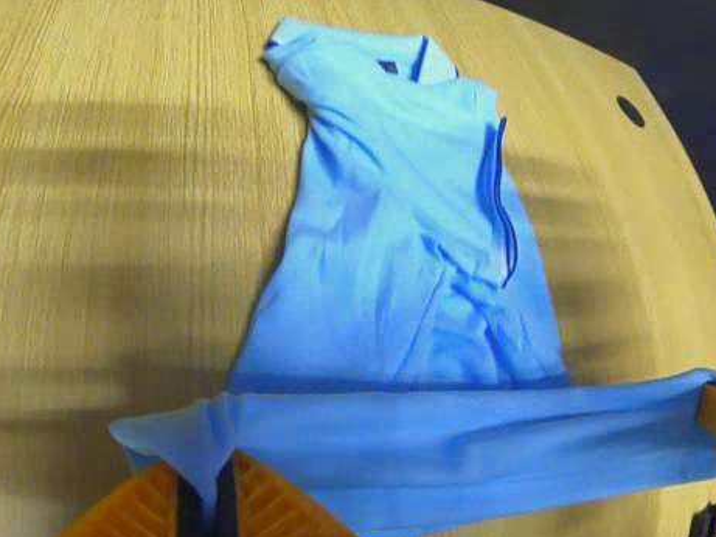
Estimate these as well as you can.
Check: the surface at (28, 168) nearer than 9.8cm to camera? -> No
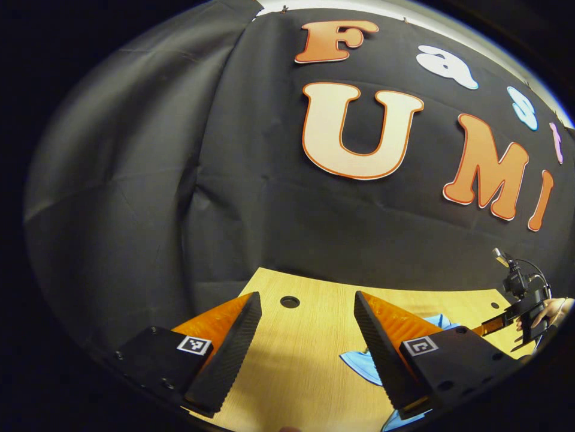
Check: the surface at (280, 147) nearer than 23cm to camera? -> No
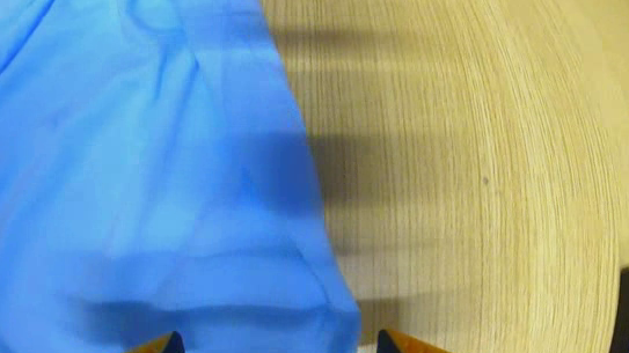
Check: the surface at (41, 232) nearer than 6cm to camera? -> No
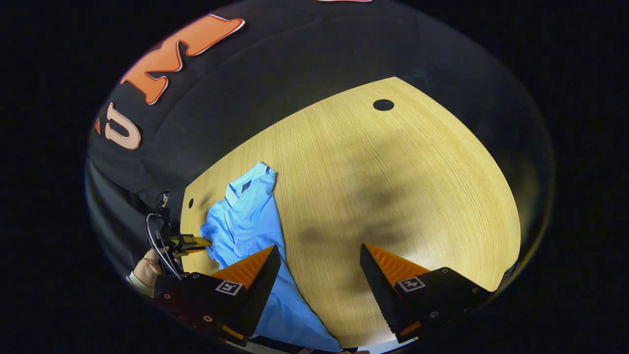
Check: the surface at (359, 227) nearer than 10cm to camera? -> No
